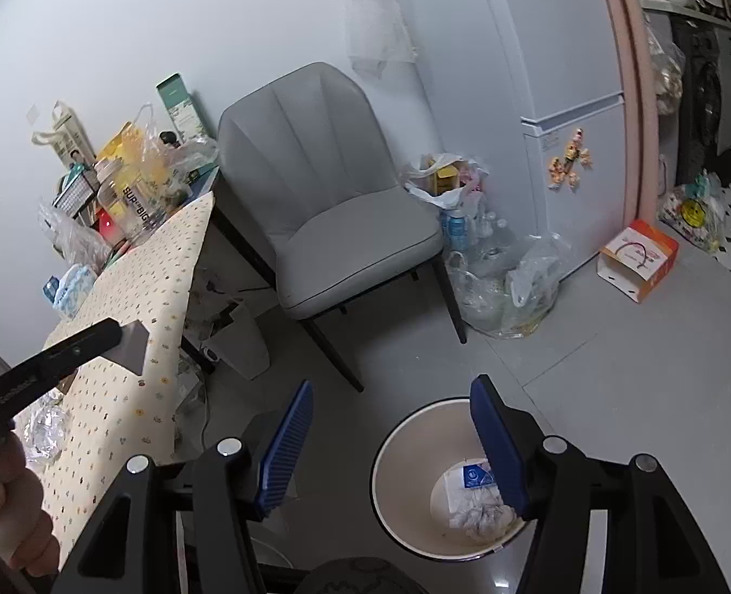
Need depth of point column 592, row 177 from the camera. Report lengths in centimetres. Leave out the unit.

77.4

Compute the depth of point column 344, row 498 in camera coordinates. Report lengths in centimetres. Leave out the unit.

82.4

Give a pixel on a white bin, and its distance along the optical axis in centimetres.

column 390, row 472, 46.5 cm

